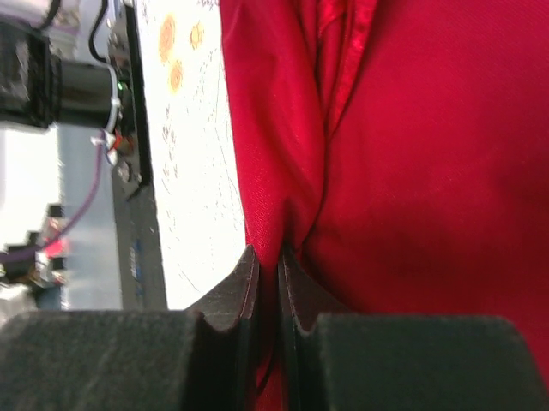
Pixel (179, 253) sits 0.24 m from the camera.
Looking at pixel (443, 247) and pixel (250, 243), the one further back is pixel (250, 243).
From the lens, pixel (176, 385) is about 0.03 m away.
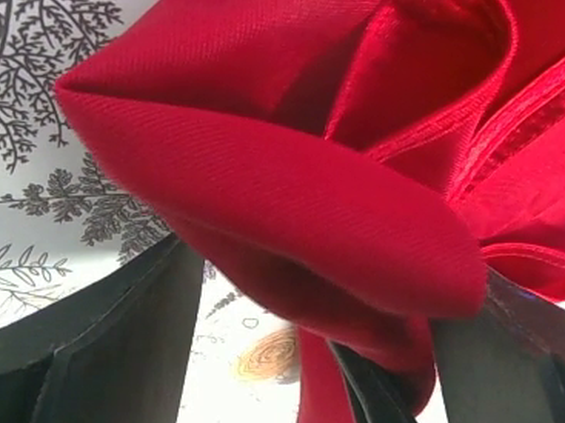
Pixel (328, 176) sits 0.09 m from the camera.
Looking at pixel (453, 380) and pixel (203, 277), the one further back is pixel (203, 277).
From the lens, pixel (66, 286) is about 0.15 m away.
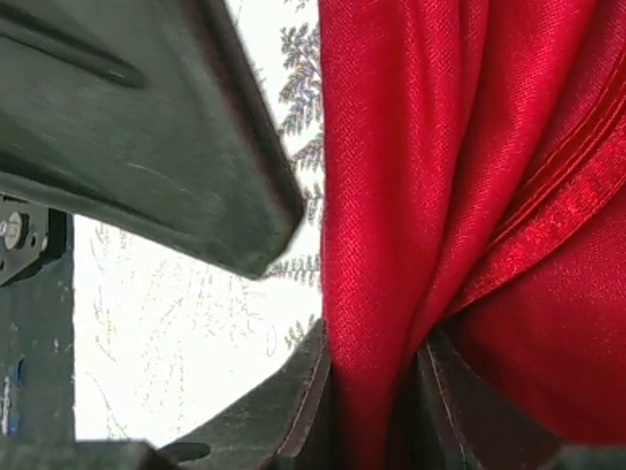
Pixel (414, 249) sits 0.12 m from the camera.
Looking at pixel (523, 18) and pixel (160, 131), the one further back is pixel (523, 18).
From the lens, pixel (511, 225) is about 0.13 m away.
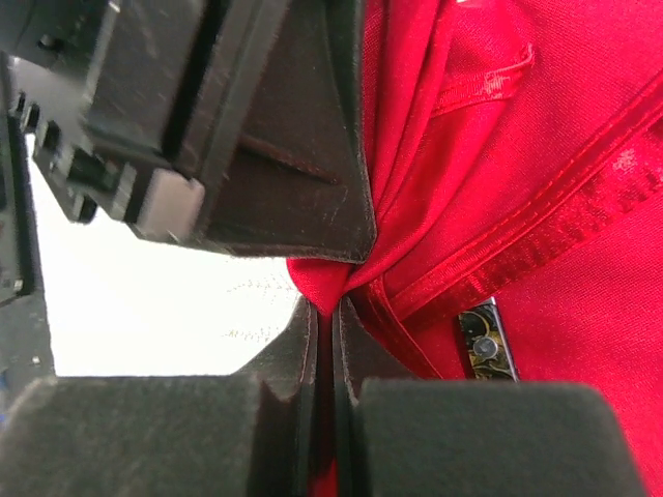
Pixel (261, 303) sits 0.17 m from the camera.
Looking at pixel (632, 87) and pixel (595, 406), the one further back is pixel (632, 87).
From the lens, pixel (594, 129) is about 0.11 m away.
